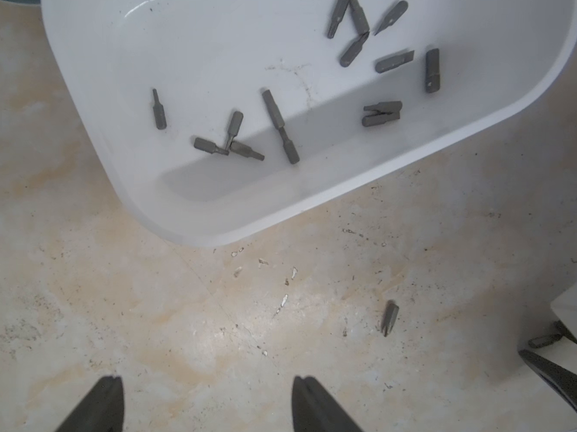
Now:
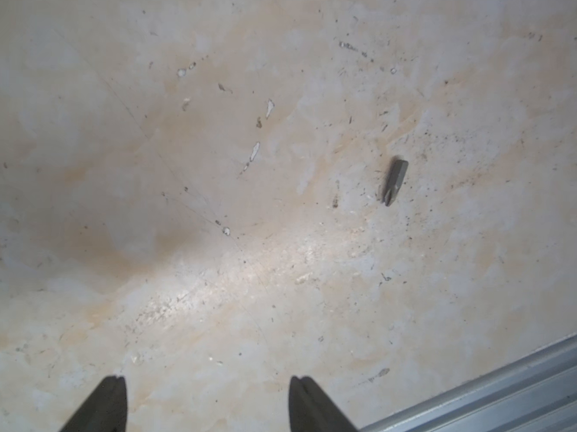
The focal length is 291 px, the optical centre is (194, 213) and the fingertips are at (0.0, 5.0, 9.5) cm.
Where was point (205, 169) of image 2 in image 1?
[250, 312]
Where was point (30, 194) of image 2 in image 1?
[135, 331]
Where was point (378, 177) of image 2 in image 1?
[376, 315]
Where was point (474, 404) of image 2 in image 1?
out of view
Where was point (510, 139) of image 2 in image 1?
[483, 286]
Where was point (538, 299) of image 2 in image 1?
[524, 405]
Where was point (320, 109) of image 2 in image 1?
[330, 272]
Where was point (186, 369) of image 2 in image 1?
out of view
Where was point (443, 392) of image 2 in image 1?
out of view
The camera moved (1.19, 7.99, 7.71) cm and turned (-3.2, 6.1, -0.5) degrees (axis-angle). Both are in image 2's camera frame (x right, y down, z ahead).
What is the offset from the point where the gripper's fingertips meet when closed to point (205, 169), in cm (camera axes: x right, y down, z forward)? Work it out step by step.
In image 1: (250, 312)
Lens distortion: small, but non-square pixels can throw off triangulation
Depth ≈ 15.1 cm
Right of the camera ≈ 0.6 cm
Down from the camera ≈ -2.1 cm
Offset = (right, down, depth) - fingertips = (0.6, -2.1, 15.1) - (0.0, 5.0, 9.5) = (0.6, -7.1, 5.6) cm
Is that point where the fingertips would close? no
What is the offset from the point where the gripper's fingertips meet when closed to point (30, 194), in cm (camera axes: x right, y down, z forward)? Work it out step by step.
In image 1: (135, 331)
Lens distortion: small, but non-square pixels can throw off triangulation
Depth ≈ 14.4 cm
Right of the camera = (x - centre x) · depth / focal length = (30 - 194) · 14.4 / 291 = -8.1 cm
Down from the camera = (y - centre y) · depth / focal length = (194 - 213) · 14.4 / 291 = -0.9 cm
Offset = (right, down, depth) - fingertips = (-8.1, -0.9, 14.4) - (0.0, 5.0, 9.5) = (-8.1, -5.9, 4.9) cm
Is that point where the fingertips would close? no
